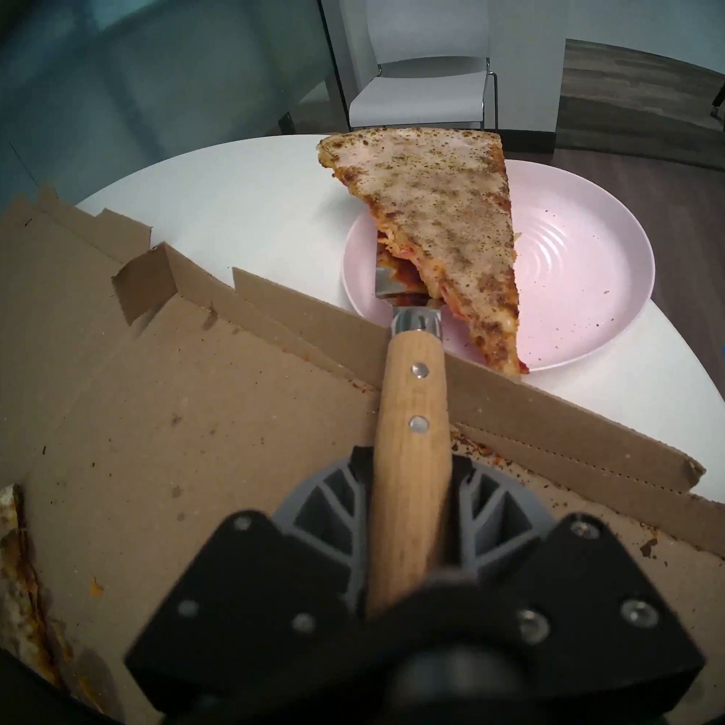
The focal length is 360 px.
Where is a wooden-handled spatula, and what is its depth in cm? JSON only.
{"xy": [409, 395], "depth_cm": 13.0}
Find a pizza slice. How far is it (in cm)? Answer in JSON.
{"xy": [436, 201], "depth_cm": 21.1}
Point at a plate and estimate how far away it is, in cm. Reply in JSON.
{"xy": [582, 264], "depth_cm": 21.7}
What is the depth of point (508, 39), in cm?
118.9
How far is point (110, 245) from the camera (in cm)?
28.4
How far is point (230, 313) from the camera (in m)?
0.225
